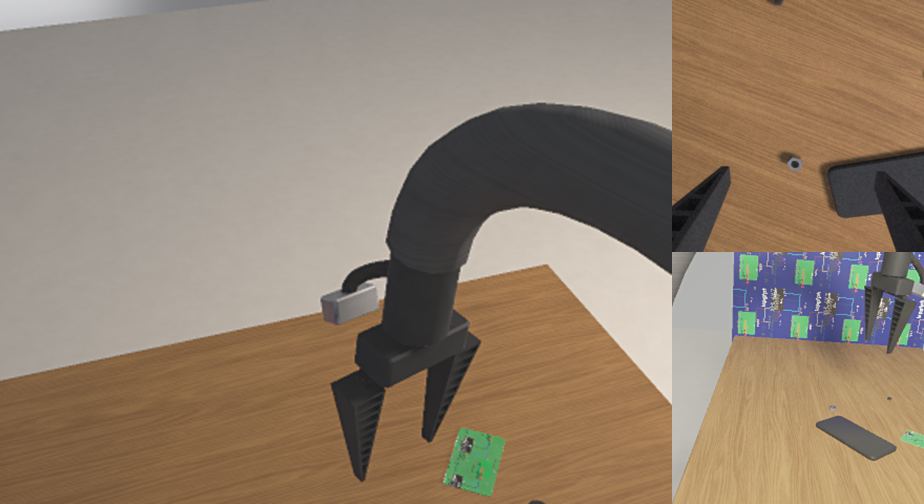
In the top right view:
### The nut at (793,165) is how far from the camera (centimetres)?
I'd say 30.3 centimetres.

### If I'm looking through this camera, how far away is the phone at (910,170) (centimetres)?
It's about 28.3 centimetres away.

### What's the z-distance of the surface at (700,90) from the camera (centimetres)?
28.6 centimetres from the camera.

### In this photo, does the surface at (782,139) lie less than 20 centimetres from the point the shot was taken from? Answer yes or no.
No

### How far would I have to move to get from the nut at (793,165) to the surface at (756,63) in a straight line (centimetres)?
About 12.8 centimetres apart.

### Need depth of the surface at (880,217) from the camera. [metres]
The depth is 0.321 metres.

